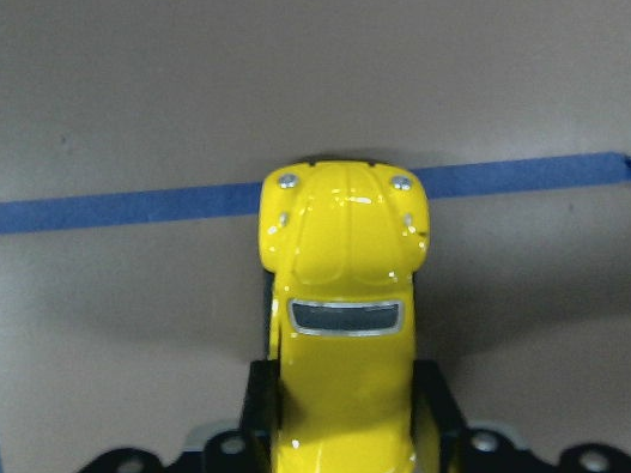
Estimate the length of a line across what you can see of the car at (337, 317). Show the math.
Physical size ≈ 3.9 cm
Endpoints: (268, 317), (414, 317)
Size in the image = 414 − 268 = 146 px
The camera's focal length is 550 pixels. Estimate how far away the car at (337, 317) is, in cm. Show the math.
Distance = focal length × physical size / size in the image = 550 × 3.9 / 146 = 14.7 cm
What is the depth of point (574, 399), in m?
0.185
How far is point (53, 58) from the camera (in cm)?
16.9
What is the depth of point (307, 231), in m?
0.148
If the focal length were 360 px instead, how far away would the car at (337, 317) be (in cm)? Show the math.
Distance = focal length × physical size / size in the image = 360 × 3.9 / 146 = 9.6 cm
